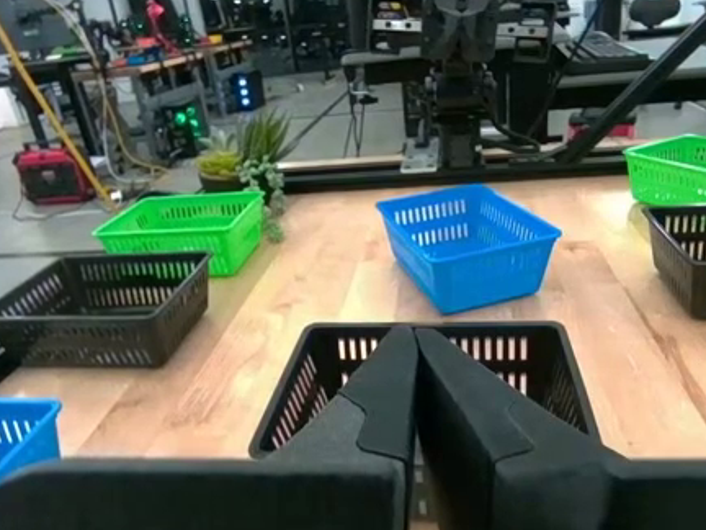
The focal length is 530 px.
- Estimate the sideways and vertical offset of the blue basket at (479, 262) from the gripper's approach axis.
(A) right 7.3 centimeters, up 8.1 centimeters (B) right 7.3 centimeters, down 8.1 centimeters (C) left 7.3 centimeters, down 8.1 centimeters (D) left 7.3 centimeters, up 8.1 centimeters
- B
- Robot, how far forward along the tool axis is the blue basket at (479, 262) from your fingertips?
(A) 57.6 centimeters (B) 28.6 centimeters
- B
